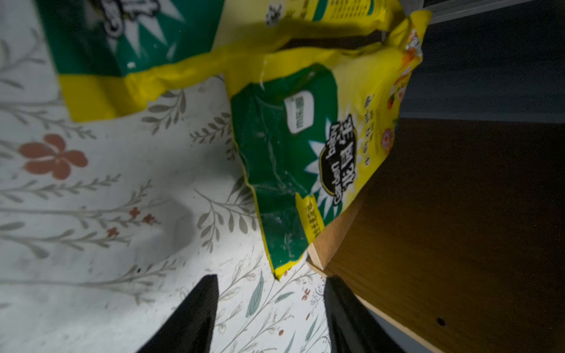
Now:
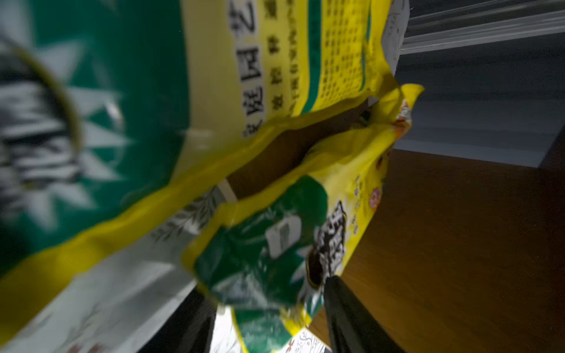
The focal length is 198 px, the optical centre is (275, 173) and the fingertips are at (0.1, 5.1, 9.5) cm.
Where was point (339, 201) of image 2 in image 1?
[350, 113]
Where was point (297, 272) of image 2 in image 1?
[310, 166]
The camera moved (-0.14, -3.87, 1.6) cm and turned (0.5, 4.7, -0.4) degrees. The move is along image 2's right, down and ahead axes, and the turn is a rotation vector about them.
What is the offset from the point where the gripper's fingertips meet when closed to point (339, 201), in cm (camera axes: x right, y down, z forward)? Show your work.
In image 1: (350, 113)
Lens distortion: small
With the camera's turn undone = (350, 113) rotated by (-0.5, -4.7, 0.4) degrees = (332, 117)
Parallax in y = 117 - 201 = -84 px
Pixels from centre = 117 - 173 = -56 px
Depth = (focal length * move down - pixels from centre * move ahead) / parallax = (198 * (-3.87) - (-56) * 1.6) / (-84) = (-766.26 - (-89.6)) / (-84) = -676.66 / (-84) = 8.1 cm
Right of the camera = (x - centre x) * depth / focal length = (339 - 275) * 8.1 / 198 = 2.6 cm
Down from the camera = (y - centre y) * depth / focal length = (201 - 173) * 8.1 / 198 = 1.1 cm
From the fingertips = (right, down, depth) - fingertips = (2.6, 1.1, 8.1) - (0.1, 5.1, 9.5) = (2.5, -4.0, -1.4) cm
Would closing now pinch that exact spot? no
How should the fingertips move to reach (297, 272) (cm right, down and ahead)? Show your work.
In image 1: (310, 166)
Lens distortion: small
With the camera's turn undone = (310, 166) rotated by (-0.5, -4.7, 0.4) degrees = (293, 168)
Parallax in y = 168 - 272 = -104 px
Pixels from centre = 168 - 173 = -5 px
Depth = (focal length * move down - pixels from centre * move ahead) / parallax = (198 * (-3.87) - (-5) * 1.6) / (-104) = (-766.26 - (-8)) / (-104) = -758.26 / (-104) = 7.3 cm
Right of the camera ~ 0.8 cm
Down from the camera ~ 3.4 cm
From the fingertips = (right, down, depth) - fingertips = (0.8, 3.4, 7.3) - (0.1, 5.1, 9.5) = (0.7, -1.7, -2.2) cm
Would closing now pinch that exact spot? no
